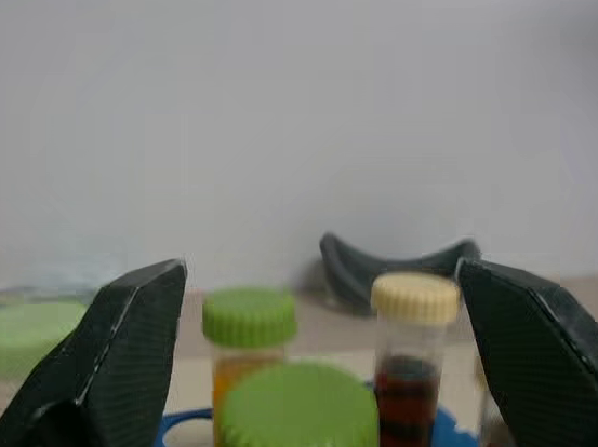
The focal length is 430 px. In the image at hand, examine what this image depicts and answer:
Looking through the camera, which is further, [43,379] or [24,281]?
[24,281]

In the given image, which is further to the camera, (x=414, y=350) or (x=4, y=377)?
(x=414, y=350)

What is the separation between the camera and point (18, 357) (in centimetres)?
12.1

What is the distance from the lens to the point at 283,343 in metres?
0.16

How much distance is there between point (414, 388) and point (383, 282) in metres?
0.05

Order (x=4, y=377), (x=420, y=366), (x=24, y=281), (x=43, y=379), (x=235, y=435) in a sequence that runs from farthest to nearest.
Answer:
(x=24, y=281), (x=420, y=366), (x=4, y=377), (x=235, y=435), (x=43, y=379)

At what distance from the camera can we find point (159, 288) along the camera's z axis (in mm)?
80

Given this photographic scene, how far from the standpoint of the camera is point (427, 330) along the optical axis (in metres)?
0.18

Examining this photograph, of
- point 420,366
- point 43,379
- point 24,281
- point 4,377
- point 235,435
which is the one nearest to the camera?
point 43,379

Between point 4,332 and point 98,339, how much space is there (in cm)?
8.7

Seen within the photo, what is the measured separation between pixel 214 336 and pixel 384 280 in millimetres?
79

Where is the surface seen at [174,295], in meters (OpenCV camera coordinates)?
(-0.027, 0.016, 0.090)

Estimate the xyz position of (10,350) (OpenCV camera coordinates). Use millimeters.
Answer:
(-86, 38, 121)

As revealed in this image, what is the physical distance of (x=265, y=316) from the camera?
153mm

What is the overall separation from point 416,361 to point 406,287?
0.105ft

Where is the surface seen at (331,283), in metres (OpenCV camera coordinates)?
(0.039, 0.073, 0.513)

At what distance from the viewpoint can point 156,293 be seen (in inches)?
3.08

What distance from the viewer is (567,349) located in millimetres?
64

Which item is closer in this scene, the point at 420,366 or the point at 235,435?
the point at 235,435

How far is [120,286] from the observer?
7.2 cm

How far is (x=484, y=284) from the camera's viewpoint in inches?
3.46

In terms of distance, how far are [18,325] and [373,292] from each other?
5.36 inches
